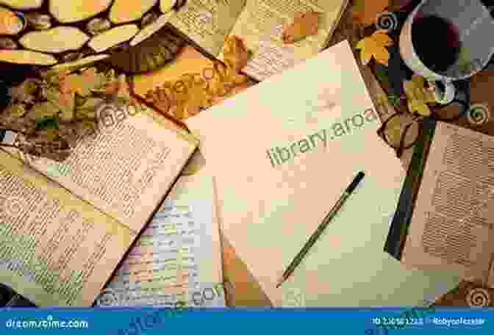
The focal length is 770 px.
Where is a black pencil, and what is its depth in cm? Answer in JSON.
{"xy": [320, 228], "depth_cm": 93.4}
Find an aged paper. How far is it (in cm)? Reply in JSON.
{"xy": [306, 182], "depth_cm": 93.9}
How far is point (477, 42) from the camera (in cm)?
92.6
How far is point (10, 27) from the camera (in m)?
0.630
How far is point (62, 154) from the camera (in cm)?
90.9
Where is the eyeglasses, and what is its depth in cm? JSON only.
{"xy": [412, 123], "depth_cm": 94.4}
